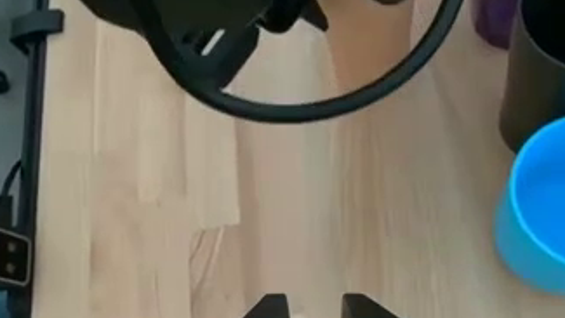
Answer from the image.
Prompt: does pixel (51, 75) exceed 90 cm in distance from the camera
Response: No.

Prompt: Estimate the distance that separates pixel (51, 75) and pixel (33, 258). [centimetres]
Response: 19.1 cm.

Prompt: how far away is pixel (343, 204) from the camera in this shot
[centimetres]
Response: 45.0 cm.

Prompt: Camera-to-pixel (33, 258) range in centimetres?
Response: 49.1 cm.

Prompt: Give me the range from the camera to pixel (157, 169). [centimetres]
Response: 50.3 cm.

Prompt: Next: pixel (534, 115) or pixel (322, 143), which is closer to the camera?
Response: Pixel (534, 115).

